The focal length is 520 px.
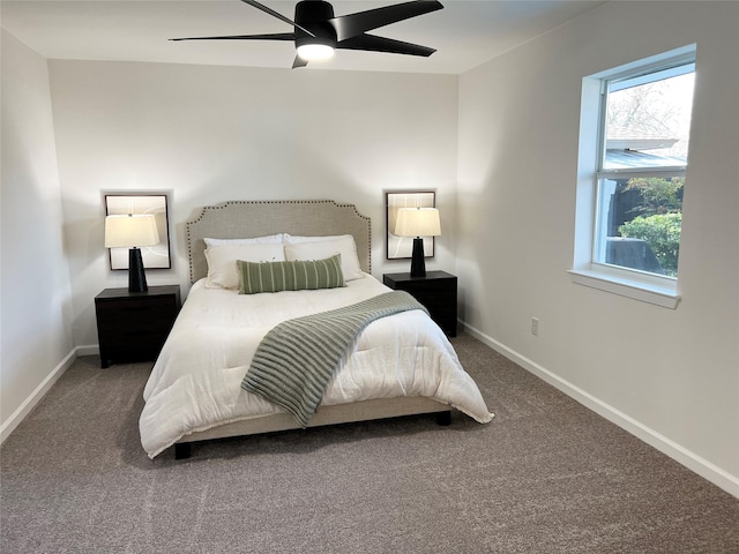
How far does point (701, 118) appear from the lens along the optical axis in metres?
2.50

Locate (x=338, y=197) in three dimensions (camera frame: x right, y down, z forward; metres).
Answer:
(-0.29, -0.74, 4.91)

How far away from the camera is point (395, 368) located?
296 cm

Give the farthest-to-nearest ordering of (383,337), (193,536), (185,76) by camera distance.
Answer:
(185,76) > (383,337) > (193,536)

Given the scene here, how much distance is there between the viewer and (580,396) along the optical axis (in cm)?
344

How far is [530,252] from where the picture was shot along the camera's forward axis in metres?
3.99

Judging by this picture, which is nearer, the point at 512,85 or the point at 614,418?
the point at 614,418

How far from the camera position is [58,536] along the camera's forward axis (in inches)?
85.4

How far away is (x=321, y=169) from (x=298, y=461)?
287 cm

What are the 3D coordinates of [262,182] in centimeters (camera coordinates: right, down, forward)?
(-96, -85, 473)

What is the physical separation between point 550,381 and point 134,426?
278cm

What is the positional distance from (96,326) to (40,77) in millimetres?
2018

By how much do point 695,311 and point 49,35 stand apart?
14.0 ft

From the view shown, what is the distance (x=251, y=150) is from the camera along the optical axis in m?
4.67

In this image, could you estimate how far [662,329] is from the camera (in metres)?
2.79

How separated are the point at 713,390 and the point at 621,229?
113 cm

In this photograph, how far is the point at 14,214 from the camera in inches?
134

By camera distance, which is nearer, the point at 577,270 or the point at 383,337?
the point at 383,337

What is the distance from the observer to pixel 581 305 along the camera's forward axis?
343cm

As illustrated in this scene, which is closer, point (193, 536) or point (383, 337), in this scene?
point (193, 536)

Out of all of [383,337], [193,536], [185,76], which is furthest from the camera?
[185,76]

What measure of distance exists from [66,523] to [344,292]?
2.28 meters

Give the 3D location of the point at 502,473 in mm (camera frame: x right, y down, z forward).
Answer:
(663, 979, 2607)
